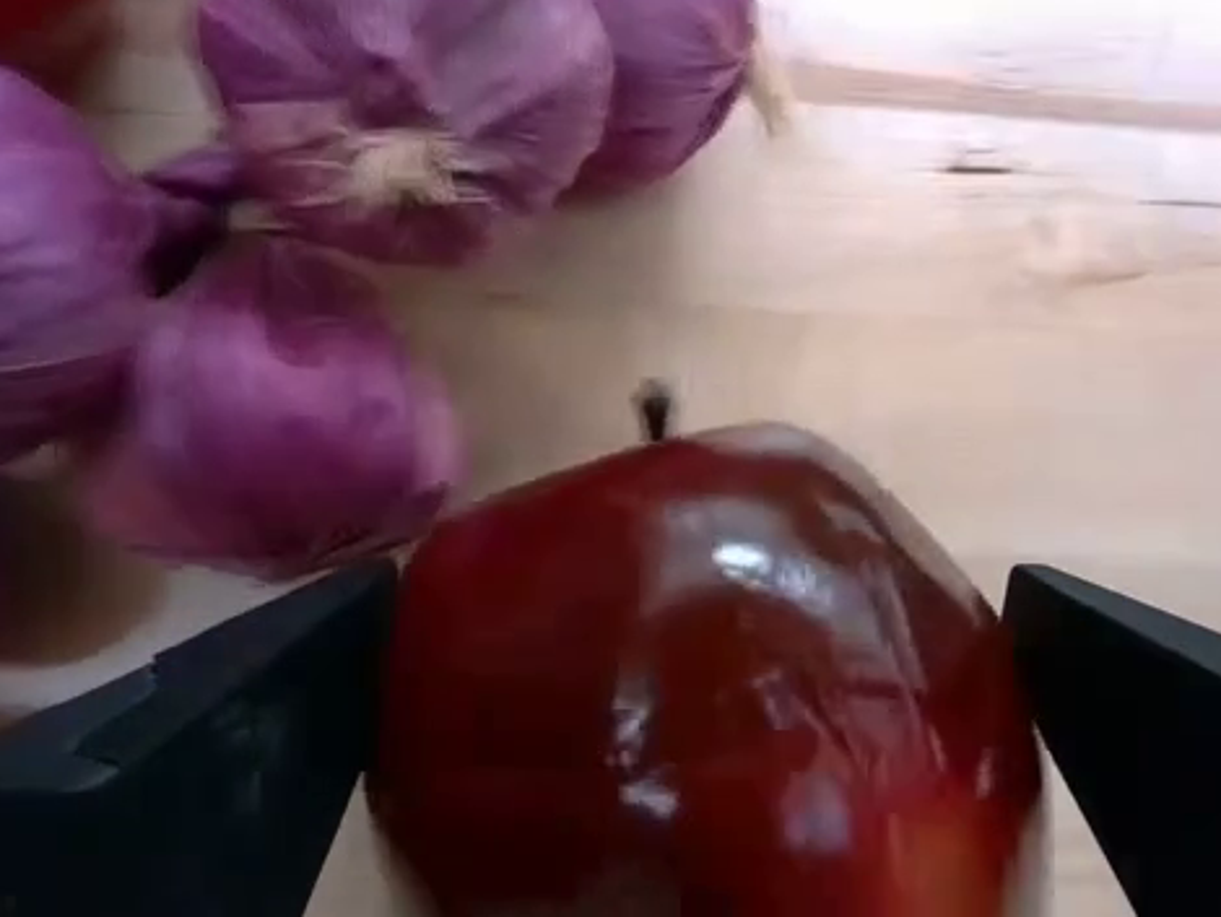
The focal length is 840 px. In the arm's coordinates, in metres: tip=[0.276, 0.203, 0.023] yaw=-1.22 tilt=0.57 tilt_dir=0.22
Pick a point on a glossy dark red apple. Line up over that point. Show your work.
Glossy dark red apple: at (702, 671)
Where the gripper would land: (722, 602)
Gap right in the picture ≈ -0.007 m
Gap up in the picture ≈ -0.008 m
Picture right, in the arm's axes = (cos(yaw), sin(yaw)) = (cos(-1.22), sin(-1.22)) = (0.344, -0.939)
Picture up, in the arm's axes = (-sin(yaw), cos(yaw)) = (0.939, 0.344)
Move = gap right · picture right + gap up · picture up = -0.007 · (0.344, -0.939) + (-0.008) · (0.939, 0.344) = (-0.010, 0.004) m
New position = tip + move = (0.276, 0.203) + (-0.010, 0.004) = (0.266, 0.207) m
Distance to move = √((-0.010)² + 0.004²) = 0.011 m
Already lined up (within 0.02 m)? 0.011 < 0.02, so yes
